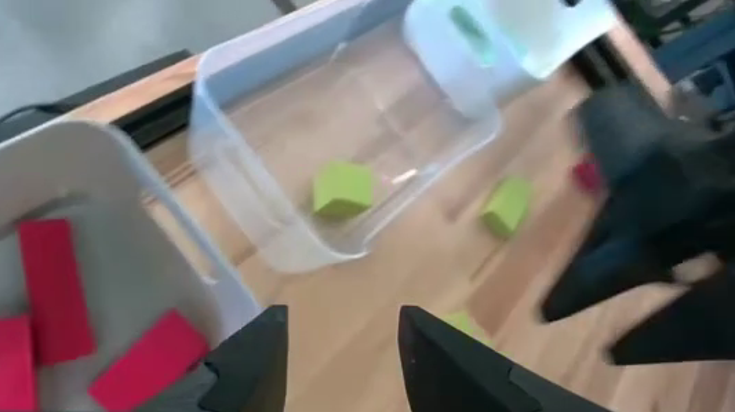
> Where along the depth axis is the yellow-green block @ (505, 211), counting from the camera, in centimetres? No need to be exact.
40
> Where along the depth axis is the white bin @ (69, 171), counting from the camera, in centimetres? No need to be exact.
22
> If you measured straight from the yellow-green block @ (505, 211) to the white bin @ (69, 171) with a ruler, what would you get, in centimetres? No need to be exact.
34
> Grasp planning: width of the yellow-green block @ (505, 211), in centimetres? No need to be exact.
4
